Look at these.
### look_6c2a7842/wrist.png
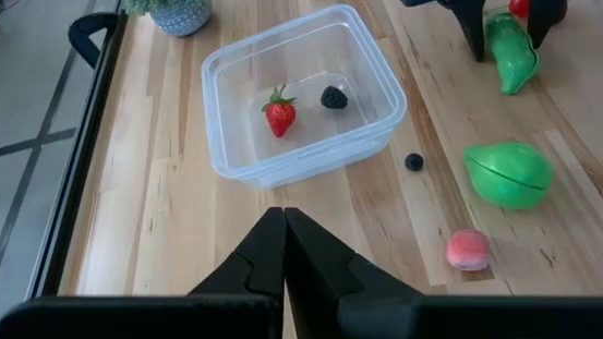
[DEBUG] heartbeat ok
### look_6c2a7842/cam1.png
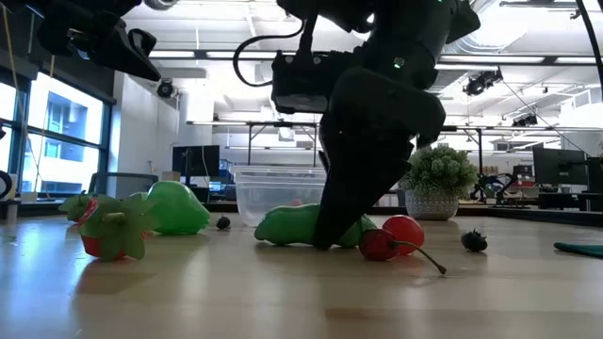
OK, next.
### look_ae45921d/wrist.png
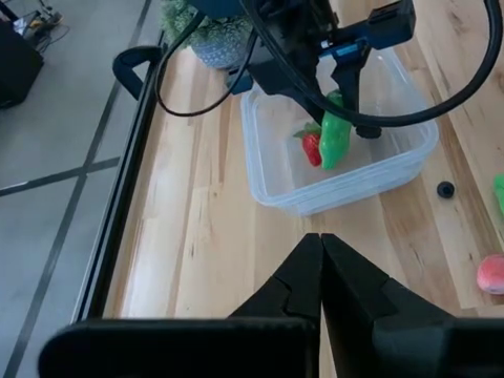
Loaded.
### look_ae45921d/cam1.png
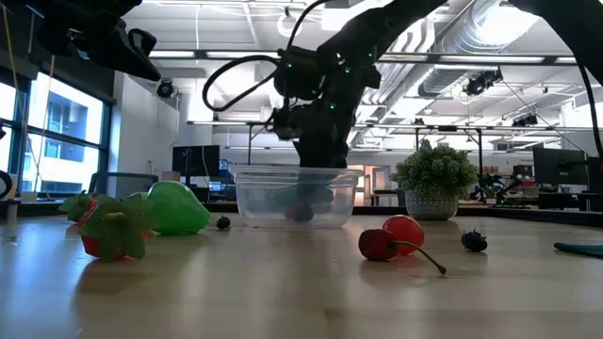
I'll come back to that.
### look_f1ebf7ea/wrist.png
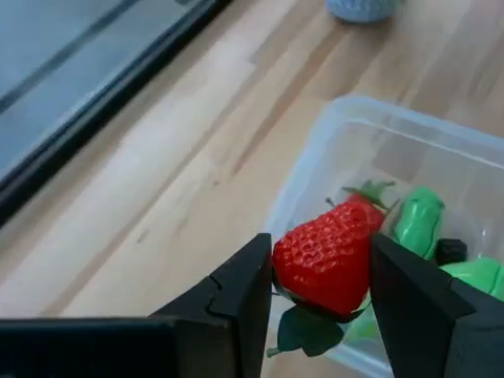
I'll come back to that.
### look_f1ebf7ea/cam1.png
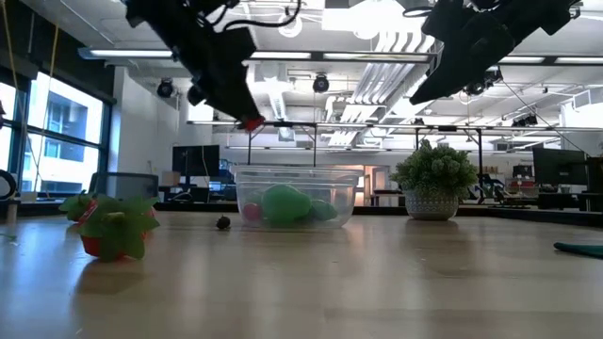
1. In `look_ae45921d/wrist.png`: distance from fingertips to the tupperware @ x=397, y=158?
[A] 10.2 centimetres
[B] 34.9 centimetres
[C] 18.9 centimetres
C
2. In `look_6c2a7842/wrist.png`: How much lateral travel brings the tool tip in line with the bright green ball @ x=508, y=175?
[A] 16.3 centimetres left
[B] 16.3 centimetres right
B
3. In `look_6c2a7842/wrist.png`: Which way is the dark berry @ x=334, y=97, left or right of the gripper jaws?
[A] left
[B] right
B
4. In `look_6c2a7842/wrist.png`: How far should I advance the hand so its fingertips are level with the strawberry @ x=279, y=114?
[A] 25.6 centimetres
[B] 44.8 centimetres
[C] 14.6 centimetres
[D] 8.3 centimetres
A
